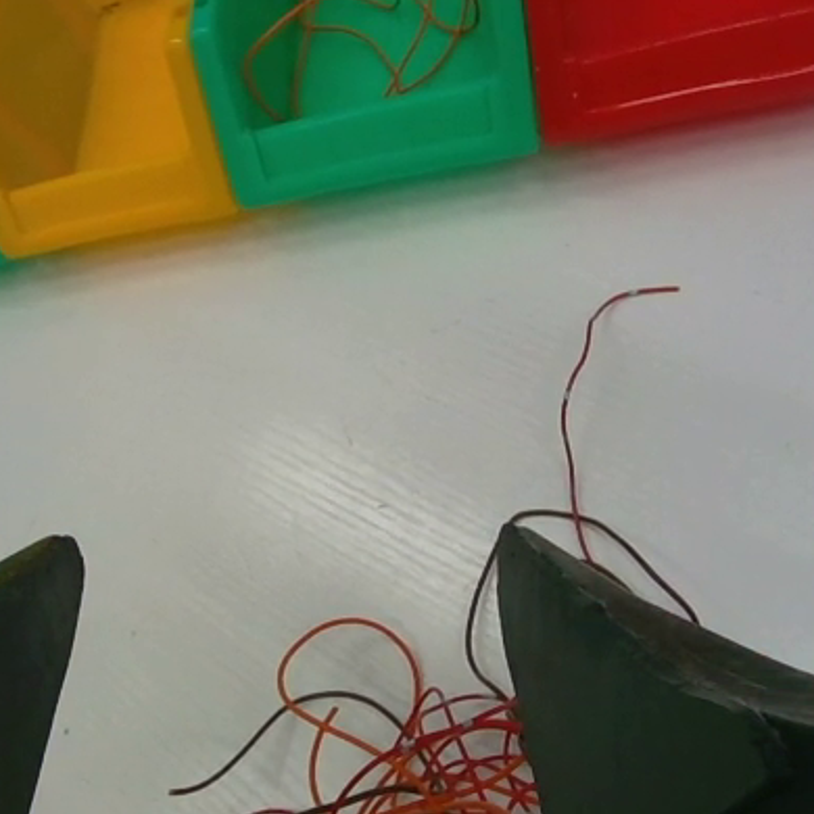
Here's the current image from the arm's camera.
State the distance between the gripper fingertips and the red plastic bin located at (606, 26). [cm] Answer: approx. 29.0 centimeters
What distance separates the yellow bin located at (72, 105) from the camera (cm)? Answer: approx. 42.4 centimeters
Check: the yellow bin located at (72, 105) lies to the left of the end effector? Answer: yes
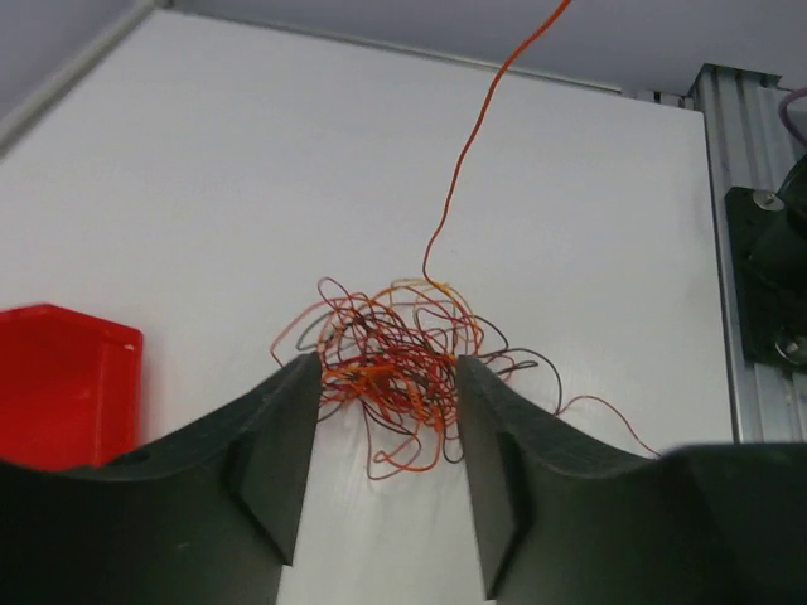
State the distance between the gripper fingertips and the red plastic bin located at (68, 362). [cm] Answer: approx. 32.0 centimeters
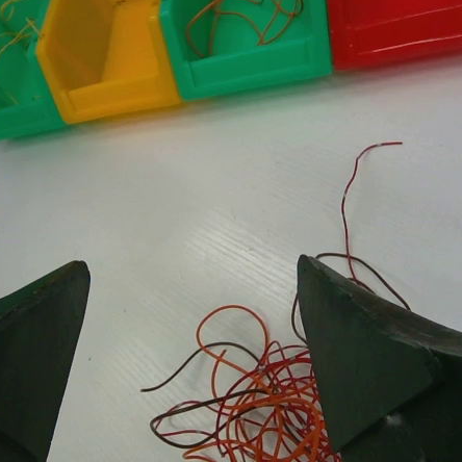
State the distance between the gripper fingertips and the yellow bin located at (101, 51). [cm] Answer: approx. 35.6 centimeters
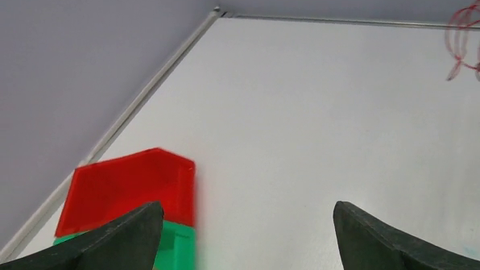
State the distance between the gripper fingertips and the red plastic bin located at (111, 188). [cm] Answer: approx. 43.6 centimeters
